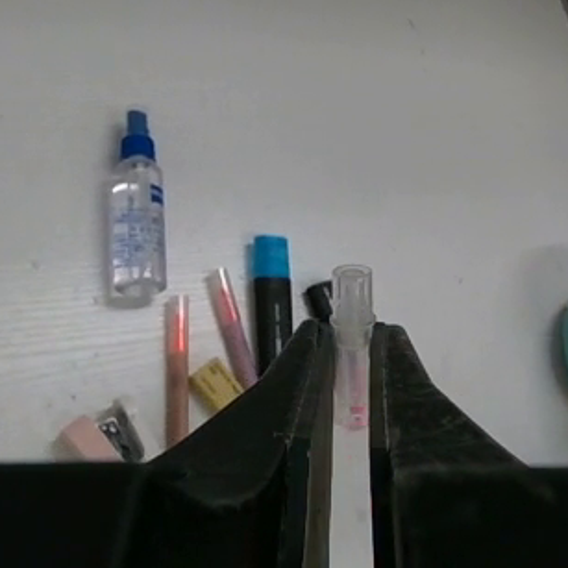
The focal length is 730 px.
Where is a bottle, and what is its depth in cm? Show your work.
Location: (135, 187)
Edge pixels: (132, 110), (138, 302)
Apparent span = sqrt((138 - 132)^2 + (302 - 110)^2) = 192 px
Physical span: about 13.1 cm
Distance from the camera = focal length * physical span / apparent span = 730 * 13.1 / 192 = 49.8 cm
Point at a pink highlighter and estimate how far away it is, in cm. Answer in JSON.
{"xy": [222, 298], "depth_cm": 49.1}
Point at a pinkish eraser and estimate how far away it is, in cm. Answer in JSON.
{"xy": [78, 437], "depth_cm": 39.6}
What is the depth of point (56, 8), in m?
0.509
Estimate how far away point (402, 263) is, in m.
0.593
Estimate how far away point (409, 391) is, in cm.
10.3
